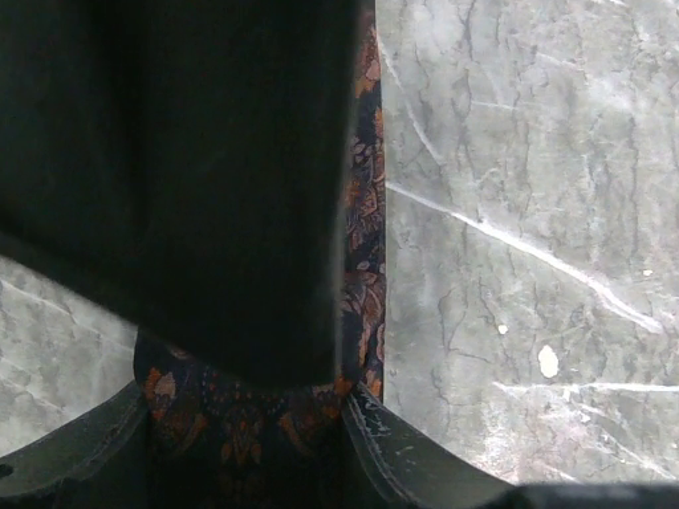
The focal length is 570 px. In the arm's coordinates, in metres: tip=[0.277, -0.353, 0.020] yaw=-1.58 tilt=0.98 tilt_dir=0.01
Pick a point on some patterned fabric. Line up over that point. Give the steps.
Patterned fabric: at (244, 442)
Where the gripper would land: (256, 370)
Offset right in the picture ≈ 0.000 m
Offset up in the picture ≈ -0.014 m
Picture right, in the arm's axes = (cos(yaw), sin(yaw)) = (cos(-1.58), sin(-1.58)) = (-0.009, -1.000)
Picture up, in the arm's axes = (-sin(yaw), cos(yaw)) = (1.000, -0.009)
Move = offset right × picture right + offset up × picture up = 0.000 × (-0.009, -1.000) + (-0.014) × (1.000, -0.009) = (-0.014, 0.000) m
Target = tip + move = (0.277, -0.353) + (-0.014, 0.000) = (0.263, -0.353) m
Distance to move = √((-0.014)² + 0.000²) = 0.014 m
Lined up to begin with (within 0.02 m)? 0.014 < 0.02, so yes
